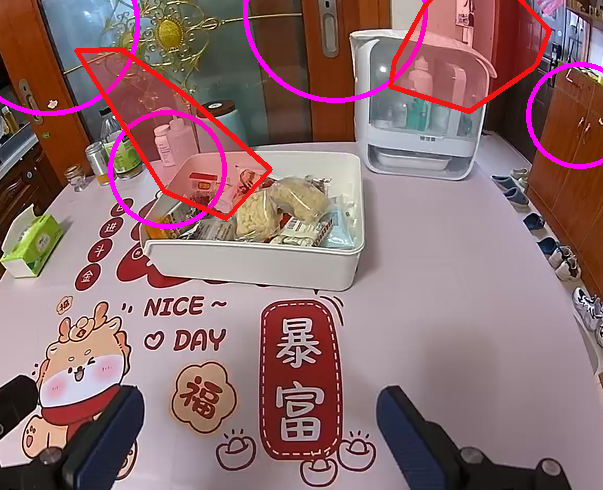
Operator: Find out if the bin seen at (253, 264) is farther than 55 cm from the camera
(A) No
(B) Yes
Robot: A
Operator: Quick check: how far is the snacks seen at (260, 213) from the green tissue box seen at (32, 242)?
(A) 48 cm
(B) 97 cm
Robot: A
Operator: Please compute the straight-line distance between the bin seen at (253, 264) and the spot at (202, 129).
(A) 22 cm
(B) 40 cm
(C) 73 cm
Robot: B
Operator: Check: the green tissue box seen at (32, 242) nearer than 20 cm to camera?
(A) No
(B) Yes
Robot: A
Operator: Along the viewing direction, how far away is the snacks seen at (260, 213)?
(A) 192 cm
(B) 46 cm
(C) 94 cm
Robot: B
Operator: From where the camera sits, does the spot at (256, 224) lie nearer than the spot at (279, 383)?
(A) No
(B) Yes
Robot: A
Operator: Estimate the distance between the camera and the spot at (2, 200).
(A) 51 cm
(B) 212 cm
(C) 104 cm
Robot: C
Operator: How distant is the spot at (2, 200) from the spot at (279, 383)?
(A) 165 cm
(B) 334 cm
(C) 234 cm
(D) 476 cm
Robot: A
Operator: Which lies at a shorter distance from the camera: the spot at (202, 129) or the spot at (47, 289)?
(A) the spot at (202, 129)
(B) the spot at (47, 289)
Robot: B
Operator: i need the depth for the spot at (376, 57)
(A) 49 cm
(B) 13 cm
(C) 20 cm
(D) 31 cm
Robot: A
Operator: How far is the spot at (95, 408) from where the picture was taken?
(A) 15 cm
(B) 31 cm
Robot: B
